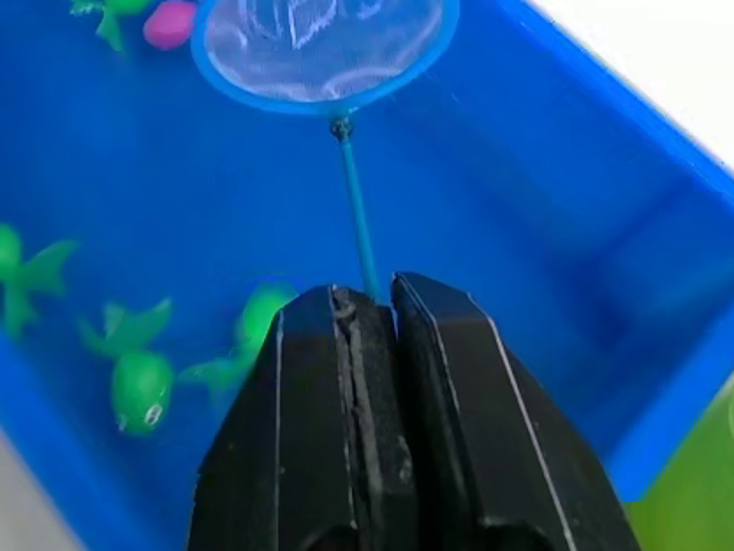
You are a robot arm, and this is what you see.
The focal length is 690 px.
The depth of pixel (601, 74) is 22.5 cm.
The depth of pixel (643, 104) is 22.2 cm.
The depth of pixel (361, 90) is 18.4 cm.
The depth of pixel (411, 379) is 7.4 cm.
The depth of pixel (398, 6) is 19.1 cm.
